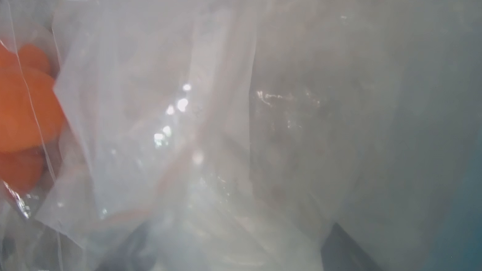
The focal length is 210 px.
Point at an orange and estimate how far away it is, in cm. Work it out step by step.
Location: (7, 115)
Edge pixels: (3, 67), (10, 151)
Apparent size = √((10 - 3)² + (151 - 67)²) = 84 px
Physical size ≈ 7.5 cm
Depth = focal length × physical size / apparent size = 210 × 7.5 / 84 = 18.8 cm
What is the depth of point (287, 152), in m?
0.13
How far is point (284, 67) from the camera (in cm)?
13.3
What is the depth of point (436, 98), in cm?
9.9
